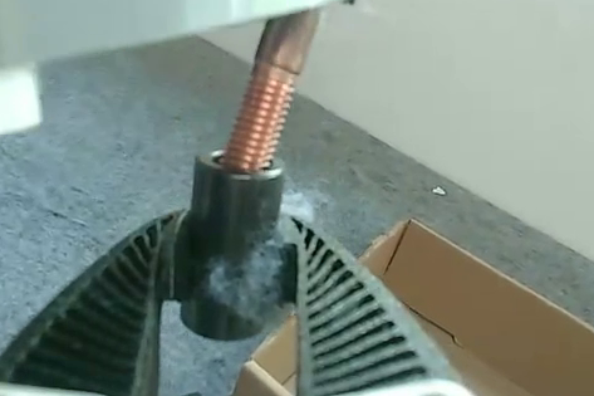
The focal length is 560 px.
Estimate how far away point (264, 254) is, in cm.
10.8
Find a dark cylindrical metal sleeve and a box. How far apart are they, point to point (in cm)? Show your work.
Dark cylindrical metal sleeve: pixel (230, 234), depth ~ 10.6 cm
Box: pixel (529, 358), depth ~ 28.6 cm
Gap in the image plane ~ 17.2 cm
Depth gap = 28.6 - 10.6 = 18.0 cm
Straight-line distance = sqrt(gap in the image plane**2 + depth gap**2) = sqrt(17.2**2 + 18.0**2) = 24.9 cm
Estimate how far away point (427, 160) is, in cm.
48.8
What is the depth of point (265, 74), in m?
0.109
